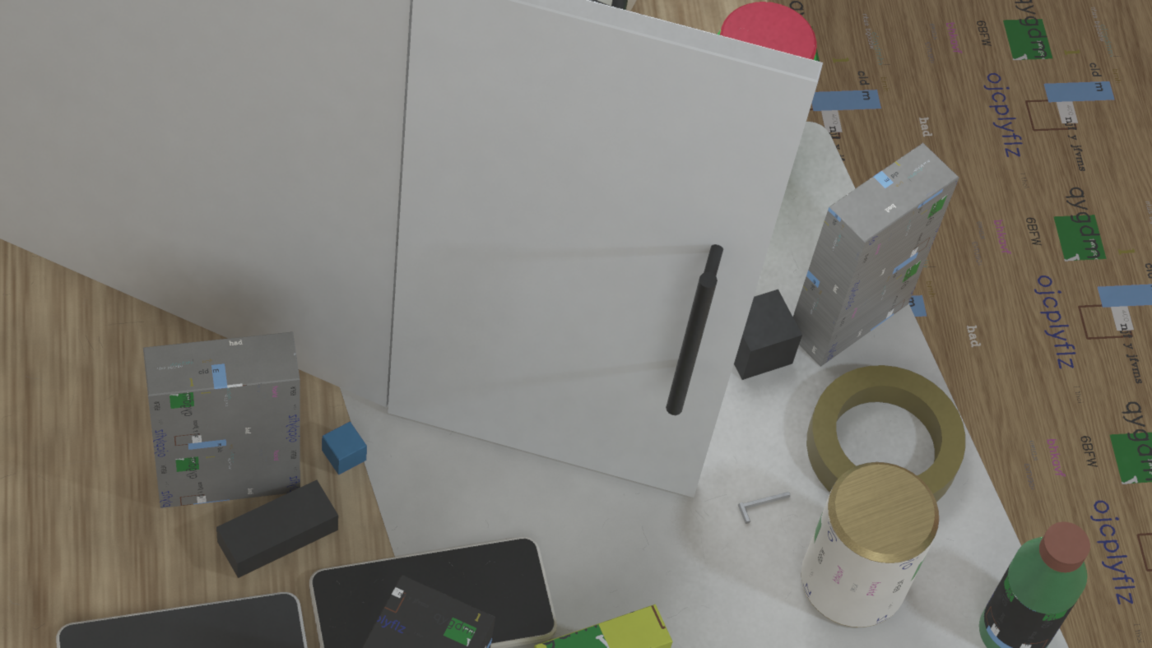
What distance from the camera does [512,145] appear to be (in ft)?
4.637

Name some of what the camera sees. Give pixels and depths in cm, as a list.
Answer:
- box (872,252): 166.1 cm
- block (344,447): 167.9 cm

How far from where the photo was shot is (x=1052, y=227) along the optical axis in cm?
302.0

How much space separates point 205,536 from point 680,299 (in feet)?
1.272

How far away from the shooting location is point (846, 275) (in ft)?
5.500

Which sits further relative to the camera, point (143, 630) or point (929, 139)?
point (929, 139)

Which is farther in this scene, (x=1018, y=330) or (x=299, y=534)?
(x=1018, y=330)

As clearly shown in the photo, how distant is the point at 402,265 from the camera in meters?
1.552

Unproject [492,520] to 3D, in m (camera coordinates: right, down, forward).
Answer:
(-0.058, 0.136, 1.686)

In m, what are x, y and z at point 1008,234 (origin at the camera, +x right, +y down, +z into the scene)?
(0.534, -0.110, 3.008)

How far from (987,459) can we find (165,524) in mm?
1401

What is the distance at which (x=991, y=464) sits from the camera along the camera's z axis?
283.6cm

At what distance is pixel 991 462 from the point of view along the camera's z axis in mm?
2837

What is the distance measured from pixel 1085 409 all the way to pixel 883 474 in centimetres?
134.1

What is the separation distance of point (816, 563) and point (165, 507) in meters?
0.445

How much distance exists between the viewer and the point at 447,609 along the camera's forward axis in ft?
4.869

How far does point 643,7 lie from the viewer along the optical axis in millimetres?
1935

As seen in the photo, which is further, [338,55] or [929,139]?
[929,139]
